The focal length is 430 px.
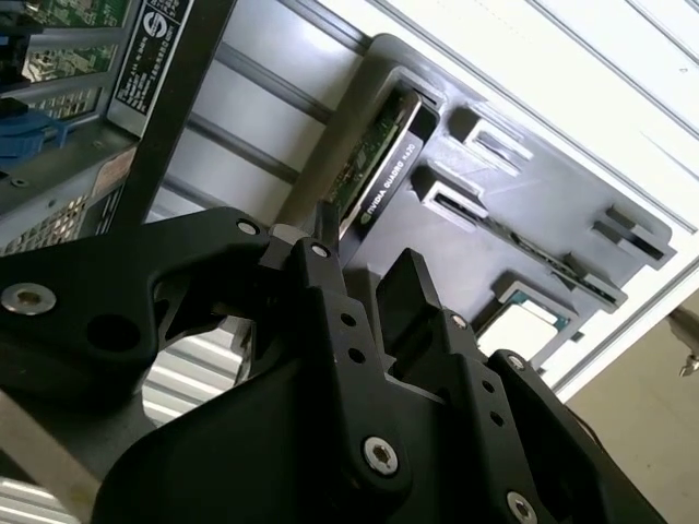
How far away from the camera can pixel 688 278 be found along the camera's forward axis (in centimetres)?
28.7

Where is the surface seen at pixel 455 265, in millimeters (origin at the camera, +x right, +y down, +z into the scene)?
(67, 3, 270)

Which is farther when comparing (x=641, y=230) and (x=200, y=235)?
(x=641, y=230)

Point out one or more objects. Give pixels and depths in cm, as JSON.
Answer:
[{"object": "gpu", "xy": [382, 146], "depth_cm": 16.4}]

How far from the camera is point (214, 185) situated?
24.8 centimetres

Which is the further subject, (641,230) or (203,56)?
(641,230)

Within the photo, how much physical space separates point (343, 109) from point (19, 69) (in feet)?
0.495

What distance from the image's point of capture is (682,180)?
253 mm

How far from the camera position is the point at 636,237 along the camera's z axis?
9.33 inches

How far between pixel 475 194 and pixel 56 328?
222 mm

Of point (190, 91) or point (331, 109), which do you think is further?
point (331, 109)

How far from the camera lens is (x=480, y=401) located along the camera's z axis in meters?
0.085

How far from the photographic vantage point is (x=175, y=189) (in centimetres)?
24.9

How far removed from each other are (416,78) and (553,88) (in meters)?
0.091

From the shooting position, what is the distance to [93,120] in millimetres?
199

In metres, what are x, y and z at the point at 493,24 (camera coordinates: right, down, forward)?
(0.072, -0.117, 0.212)

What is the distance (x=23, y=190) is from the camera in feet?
0.446

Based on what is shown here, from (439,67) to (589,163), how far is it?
10.3cm
